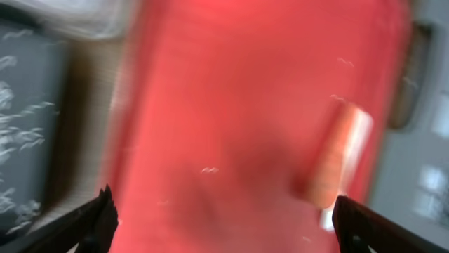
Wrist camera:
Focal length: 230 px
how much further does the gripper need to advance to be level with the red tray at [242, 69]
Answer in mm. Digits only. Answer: 170
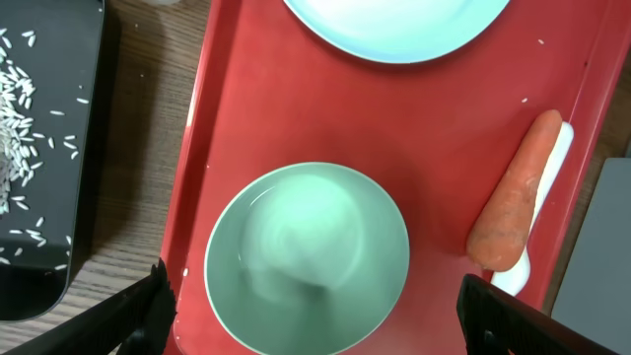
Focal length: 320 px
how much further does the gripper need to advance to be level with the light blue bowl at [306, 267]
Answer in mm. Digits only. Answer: 108
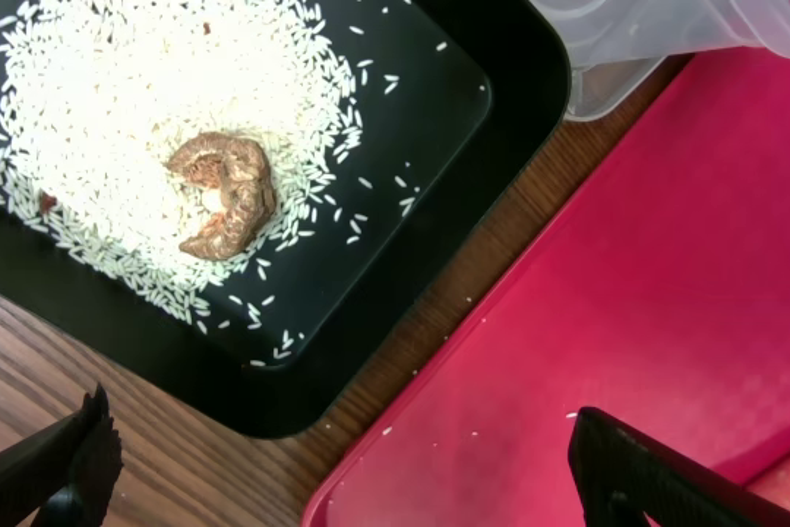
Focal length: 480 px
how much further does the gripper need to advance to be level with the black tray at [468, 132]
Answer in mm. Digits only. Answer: 142
